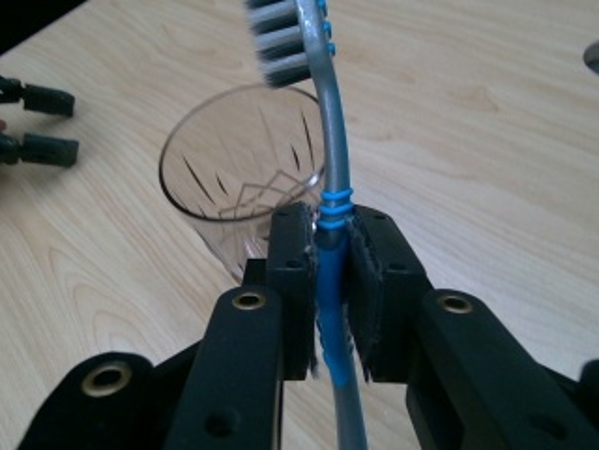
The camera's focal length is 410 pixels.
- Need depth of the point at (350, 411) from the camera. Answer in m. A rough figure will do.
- 0.10m.
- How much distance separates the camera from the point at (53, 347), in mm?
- 251mm.
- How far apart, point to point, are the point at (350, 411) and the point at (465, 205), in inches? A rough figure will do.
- 7in.
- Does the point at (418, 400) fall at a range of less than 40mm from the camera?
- No.
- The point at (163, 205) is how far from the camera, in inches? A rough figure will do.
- 12in.
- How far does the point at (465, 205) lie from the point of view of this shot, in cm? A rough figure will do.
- 25cm.
